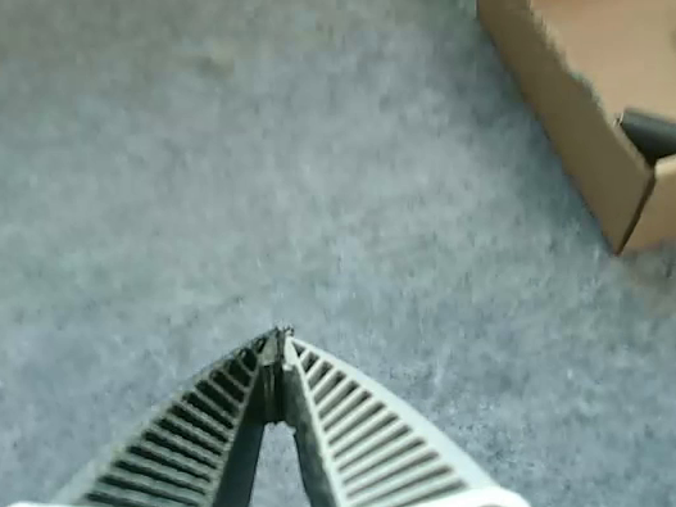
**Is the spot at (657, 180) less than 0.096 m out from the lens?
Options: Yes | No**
No

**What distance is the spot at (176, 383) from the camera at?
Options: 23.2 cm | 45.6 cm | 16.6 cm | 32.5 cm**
23.2 cm

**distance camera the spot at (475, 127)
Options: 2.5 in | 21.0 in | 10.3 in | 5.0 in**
10.3 in

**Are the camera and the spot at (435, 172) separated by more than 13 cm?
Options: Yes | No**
Yes

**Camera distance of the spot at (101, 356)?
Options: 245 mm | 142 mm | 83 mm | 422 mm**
245 mm

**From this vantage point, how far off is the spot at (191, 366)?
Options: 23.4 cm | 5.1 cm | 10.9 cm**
23.4 cm

